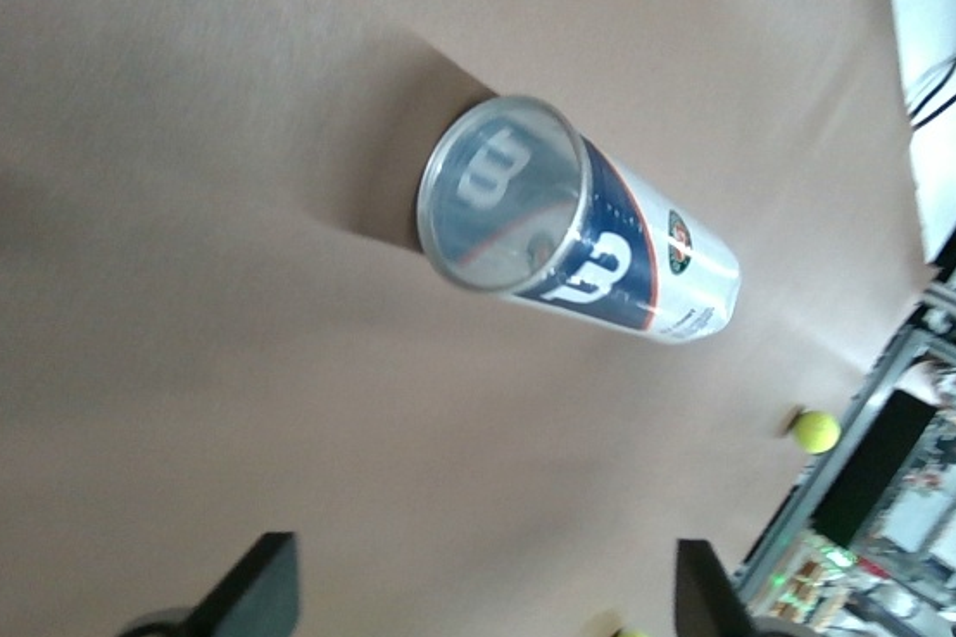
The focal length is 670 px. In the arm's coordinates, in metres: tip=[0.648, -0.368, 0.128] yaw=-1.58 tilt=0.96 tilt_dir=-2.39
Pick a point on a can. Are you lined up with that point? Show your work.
Can: pixel (530, 218)
Spot straight below the gripper: (223, 318)
Gap right in the picture ≈ 0.108 m
Gap up in the picture ≈ 0.014 m
Picture right, in the arm's axes = (cos(yaw), sin(yaw)) = (cos(-1.58), sin(-1.58)) = (-0.009, -1.000)
Picture up, in the arm's axes = (-sin(yaw), cos(yaw)) = (1.000, -0.009)
Move = gap right · picture right + gap up · picture up = 0.108 · (-0.009, -1.000) + 0.014 · (1.000, -0.009) = (0.013, -0.108) m
New position = tip + move = (0.648, -0.368) + (0.013, -0.108) = (0.661, -0.476) m
Length of the move = √(0.013² + (-0.108)²) = 0.109 m
Lined up (within 0.02 m)? 0.109 ≥ 0.02, so no
